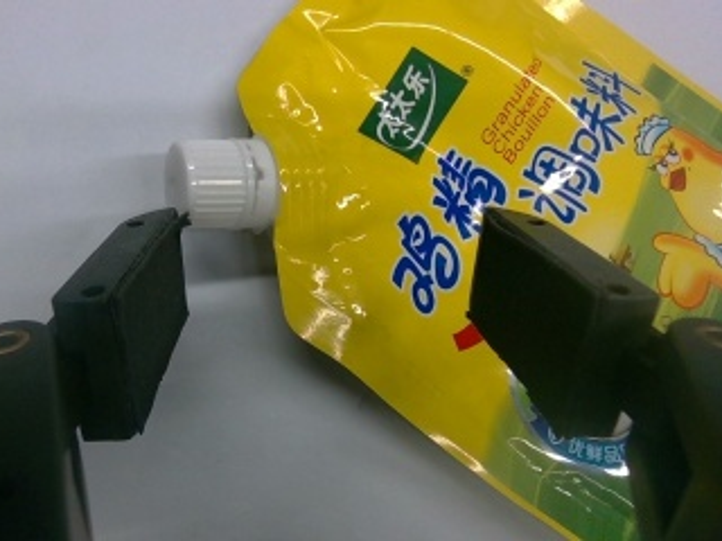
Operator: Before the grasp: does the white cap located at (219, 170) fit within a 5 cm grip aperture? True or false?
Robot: True.
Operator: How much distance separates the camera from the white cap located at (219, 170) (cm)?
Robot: Around 10.6 cm.
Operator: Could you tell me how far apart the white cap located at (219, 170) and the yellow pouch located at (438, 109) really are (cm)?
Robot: Around 7.0 cm.
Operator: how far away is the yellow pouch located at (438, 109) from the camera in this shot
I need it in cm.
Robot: Around 13.9 cm.
